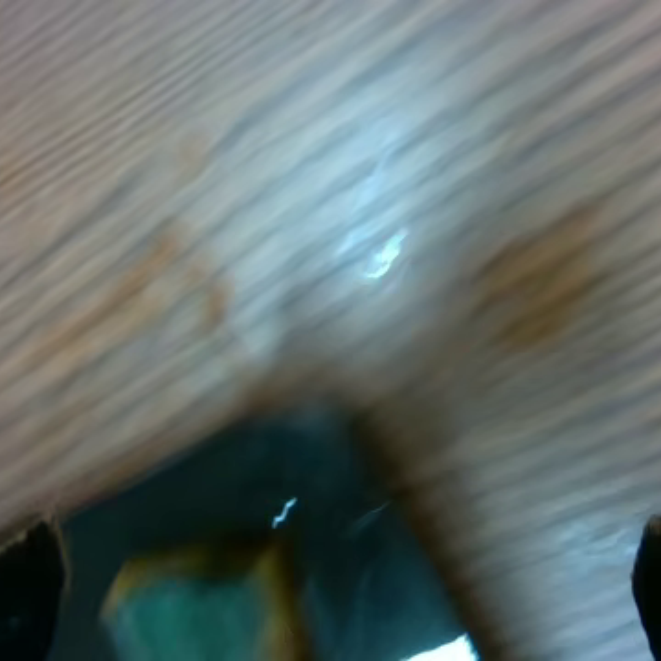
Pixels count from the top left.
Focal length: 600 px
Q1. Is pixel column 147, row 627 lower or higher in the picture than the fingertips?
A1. Lower.

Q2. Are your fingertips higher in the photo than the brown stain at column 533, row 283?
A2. No.

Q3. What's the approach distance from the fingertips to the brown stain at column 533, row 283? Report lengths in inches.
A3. 3.4in.

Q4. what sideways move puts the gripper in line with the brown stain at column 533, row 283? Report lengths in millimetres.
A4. 52mm right.

